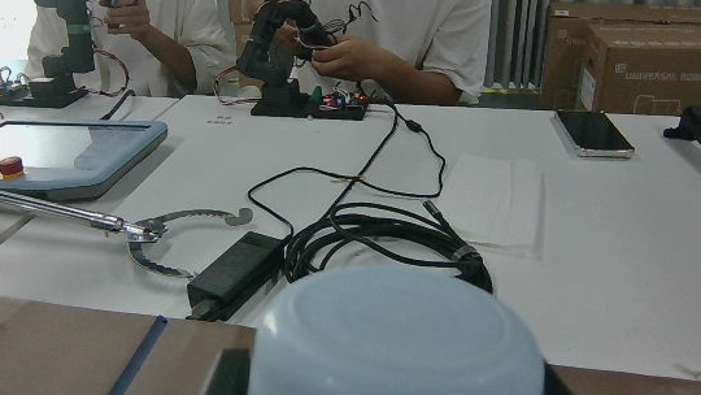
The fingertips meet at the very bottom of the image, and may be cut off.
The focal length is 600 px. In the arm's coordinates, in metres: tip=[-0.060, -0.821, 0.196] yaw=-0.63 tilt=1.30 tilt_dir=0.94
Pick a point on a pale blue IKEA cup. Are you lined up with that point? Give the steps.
Pale blue IKEA cup: at (388, 367)
Spot straight below the gripper: (376, 376)
Gap right in the picture ≈ -0.001 m
Gap up in the picture ≈ -0.041 m
Picture right, in the arm's axes = (cos(yaw), sin(yaw)) = (cos(-0.63), sin(-0.63)) = (0.808, -0.589)
Picture up, in the arm's axes = (-sin(yaw), cos(yaw)) = (0.589, 0.808)
Move = gap right × picture right + gap up × picture up = -0.001 × (0.808, -0.589) + (-0.041) × (0.589, 0.808) = (-0.025, -0.033) m
Target = tip + move = (-0.060, -0.821) + (-0.025, -0.033) = (-0.085, -0.854) m
Distance to move = √((-0.025)² + (-0.033)²) = 0.041 m
Lined up (within 0.02 m)? 0.041 ≥ 0.02, so no
